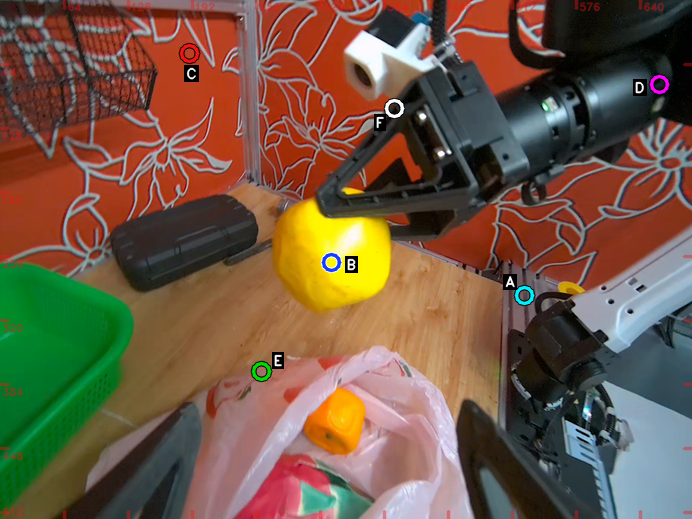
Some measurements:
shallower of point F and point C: point F
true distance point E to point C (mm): 612
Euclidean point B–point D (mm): 203
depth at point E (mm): 343
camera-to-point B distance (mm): 167
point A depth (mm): 646
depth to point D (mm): 169
